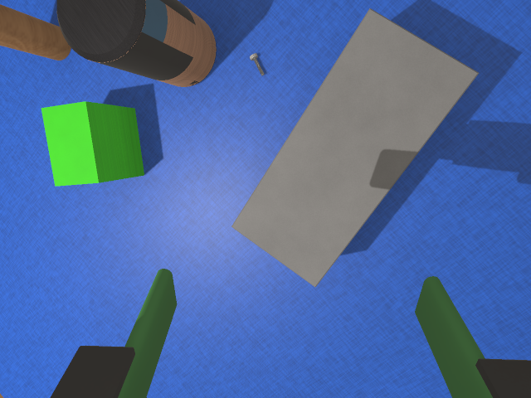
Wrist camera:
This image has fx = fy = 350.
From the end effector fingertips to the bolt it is 24.2 cm.
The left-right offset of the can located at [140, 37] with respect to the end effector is 9.6 cm left.
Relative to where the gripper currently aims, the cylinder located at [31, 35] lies 23.4 cm left and 7.3 cm up.
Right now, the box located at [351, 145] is 13.9 cm from the gripper tips.
